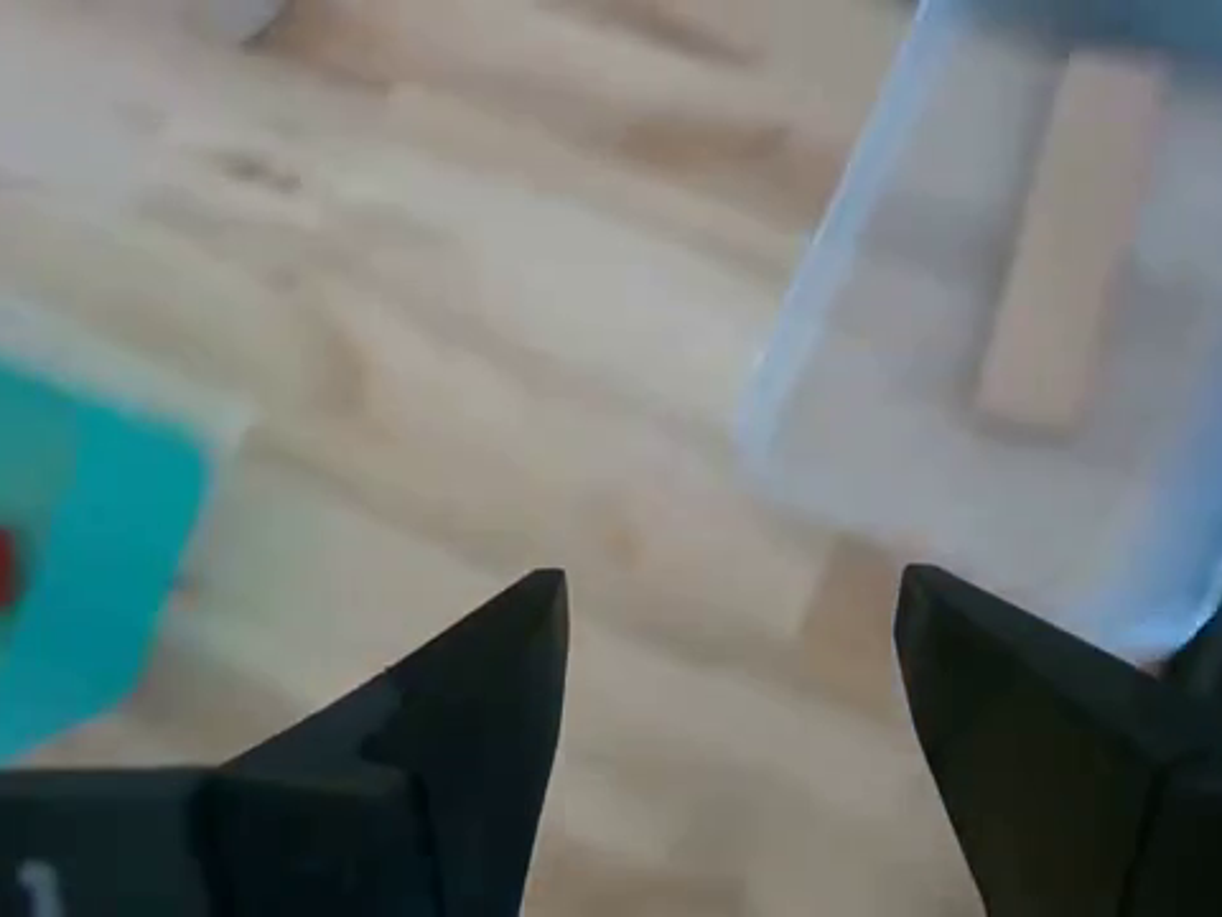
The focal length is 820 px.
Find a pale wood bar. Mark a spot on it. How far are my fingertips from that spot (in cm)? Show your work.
Where the fingertips would meet: at (741, 602), depth ≈ 10.9 cm
Pale wood bar: at (1067, 243), depth ≈ 27.1 cm
Forward = object depth - fingertip depth = 27.1 - 10.9 = 16.2 cm
Right of the fingertips ≈ 12.4 cm
Down from the fingertips ≈ -9.1 cm
Distance = √(forward² + right² + down²) = √(16.2² + 12.4² + (-9.1)²) = 22.3 cm
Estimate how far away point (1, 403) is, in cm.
32.8
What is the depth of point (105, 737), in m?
0.308
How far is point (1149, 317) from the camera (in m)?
0.263
